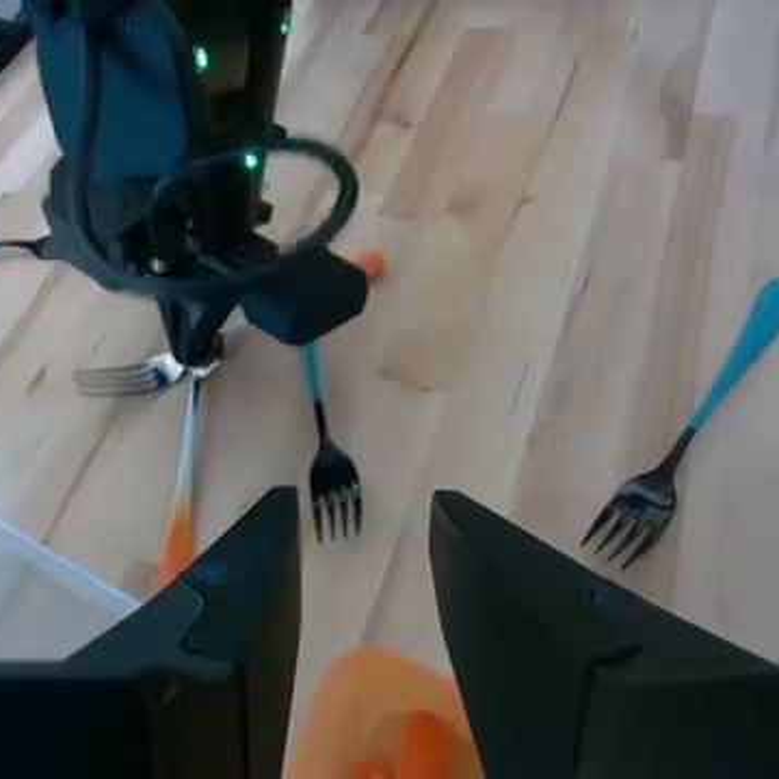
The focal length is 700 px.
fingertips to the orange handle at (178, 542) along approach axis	22.8 cm.
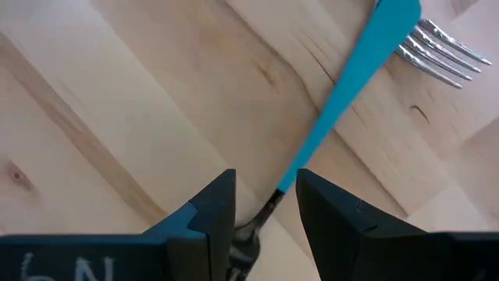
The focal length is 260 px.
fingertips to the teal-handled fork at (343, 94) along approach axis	3.4 cm.
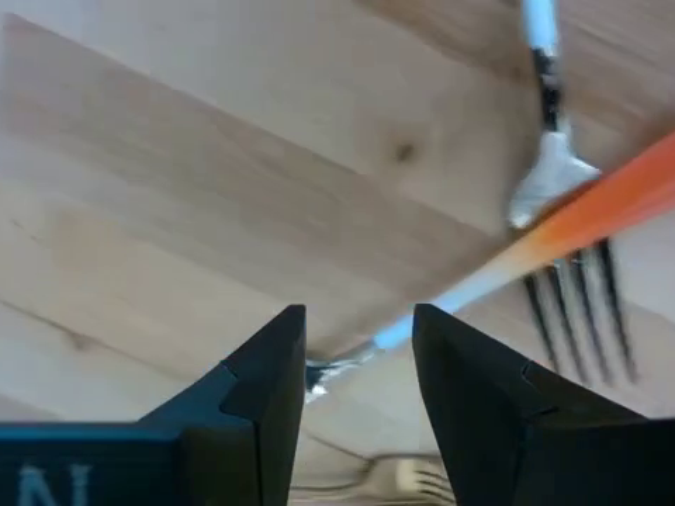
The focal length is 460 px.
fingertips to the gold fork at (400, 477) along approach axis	3.2 cm.
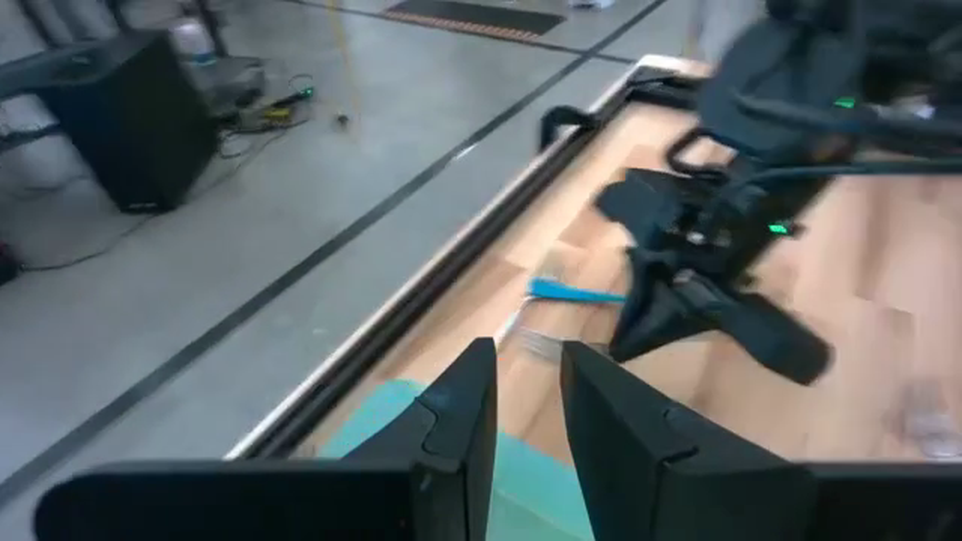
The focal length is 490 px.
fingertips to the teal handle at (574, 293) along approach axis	31.8 cm.
